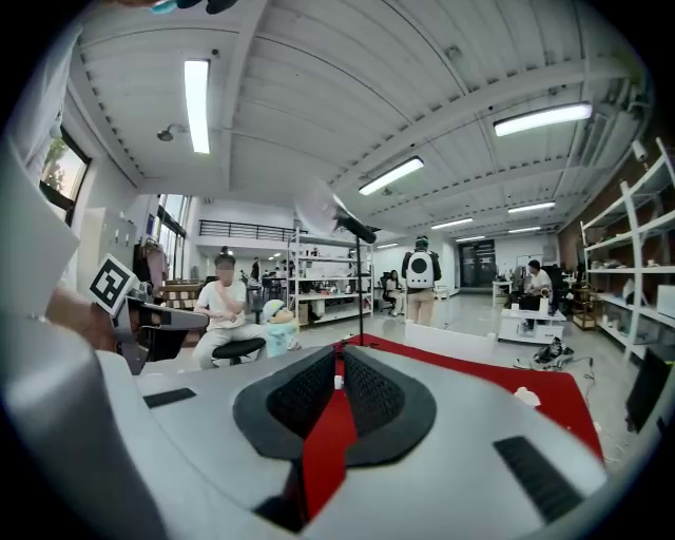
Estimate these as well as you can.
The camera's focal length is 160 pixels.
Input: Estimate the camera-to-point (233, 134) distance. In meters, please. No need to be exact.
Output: Maybe 1.5 metres.
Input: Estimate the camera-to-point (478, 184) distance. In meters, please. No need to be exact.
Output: Maybe 2.3 metres.
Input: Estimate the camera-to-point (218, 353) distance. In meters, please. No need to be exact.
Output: Maybe 1.0 metres.
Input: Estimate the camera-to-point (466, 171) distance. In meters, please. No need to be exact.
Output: Maybe 2.2 metres.
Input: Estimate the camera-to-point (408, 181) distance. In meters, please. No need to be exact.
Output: Maybe 2.8 metres.
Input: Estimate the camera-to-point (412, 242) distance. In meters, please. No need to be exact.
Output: Maybe 4.9 metres.
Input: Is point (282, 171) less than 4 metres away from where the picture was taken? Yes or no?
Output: yes
